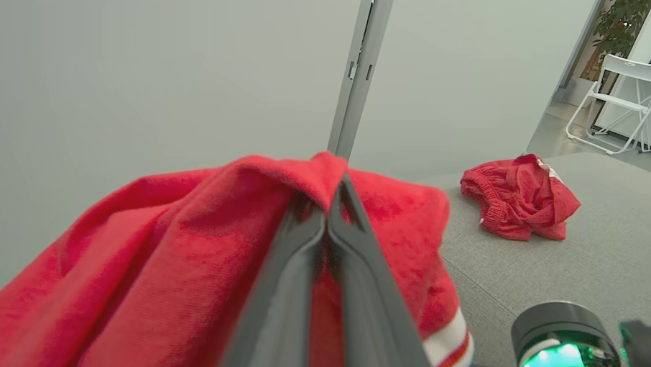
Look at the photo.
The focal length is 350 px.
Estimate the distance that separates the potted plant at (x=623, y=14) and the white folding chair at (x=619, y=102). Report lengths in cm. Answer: about 138 centimetres
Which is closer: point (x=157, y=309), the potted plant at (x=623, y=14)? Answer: point (x=157, y=309)
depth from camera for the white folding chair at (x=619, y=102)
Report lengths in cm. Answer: about 300 centimetres
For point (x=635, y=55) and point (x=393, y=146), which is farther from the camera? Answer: point (x=635, y=55)
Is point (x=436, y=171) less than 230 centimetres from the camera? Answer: yes
